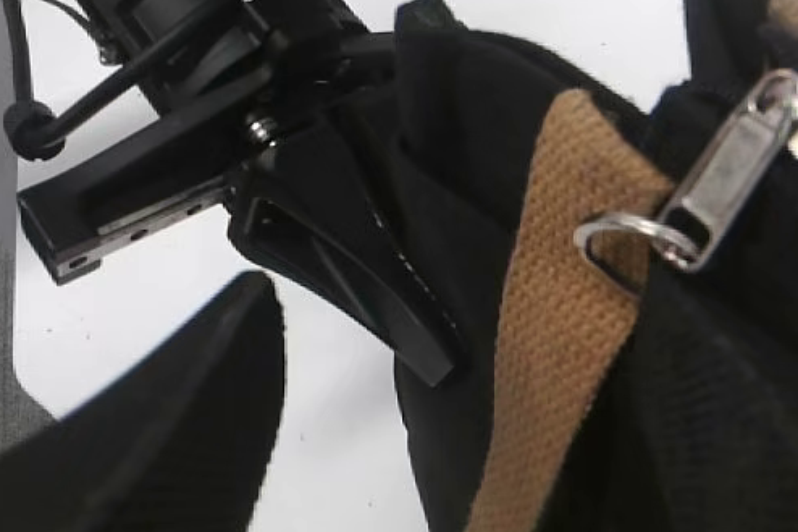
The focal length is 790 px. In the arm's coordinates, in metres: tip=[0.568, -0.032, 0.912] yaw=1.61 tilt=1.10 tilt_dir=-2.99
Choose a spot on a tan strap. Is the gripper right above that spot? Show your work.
Tan strap: pixel (559, 293)
Where the gripper would land: (519, 450)
Error right in the picture ~ 0.013 m
Error up in the picture ~ 0.021 m
Picture right, in the arm's axes = (cos(yaw), sin(yaw)) = (cos(1.61), sin(1.61)) = (-0.039, 0.999)
Picture up, in the arm's axes = (-sin(yaw), cos(yaw)) = (-0.999, -0.039)
Move = error right * picture right + error up * picture up = 0.013 * (-0.039, 0.999) + 0.021 * (-0.999, -0.039) = (-0.021, 0.012) m
Target = tip + move = (0.568, -0.032) + (-0.021, 0.012) = (0.547, -0.020) m
Length of the move = sqrt((-0.021)**2 + 0.012**2) = 0.024 m
Lined up (within 0.02 m)? 0.024 >= 0.02, so no
